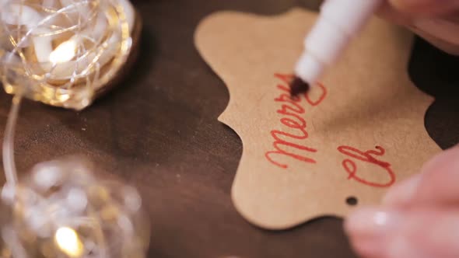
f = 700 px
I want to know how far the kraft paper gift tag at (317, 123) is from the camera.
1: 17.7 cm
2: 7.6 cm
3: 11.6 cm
1: 17.7 cm
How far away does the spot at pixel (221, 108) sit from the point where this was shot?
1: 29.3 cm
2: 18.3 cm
2: 18.3 cm
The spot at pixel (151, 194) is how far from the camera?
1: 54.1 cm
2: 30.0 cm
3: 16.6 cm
3: 16.6 cm
